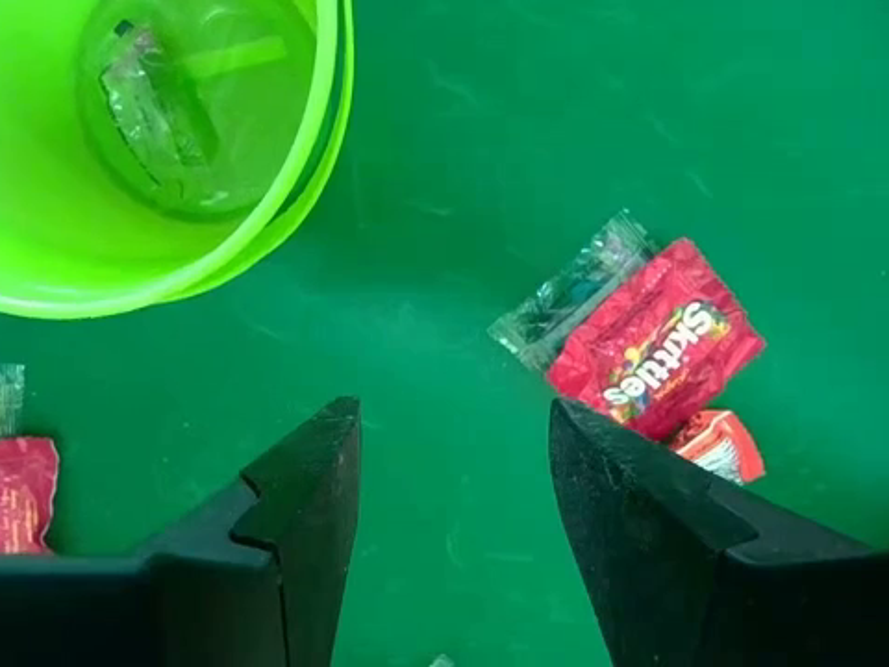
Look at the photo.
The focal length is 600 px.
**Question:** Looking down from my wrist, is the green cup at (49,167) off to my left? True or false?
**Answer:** True

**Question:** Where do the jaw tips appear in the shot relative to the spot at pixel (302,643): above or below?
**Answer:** Above

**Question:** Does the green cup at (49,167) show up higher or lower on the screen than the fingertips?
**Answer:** Higher

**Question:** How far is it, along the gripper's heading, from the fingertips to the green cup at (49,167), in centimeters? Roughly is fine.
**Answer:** 14

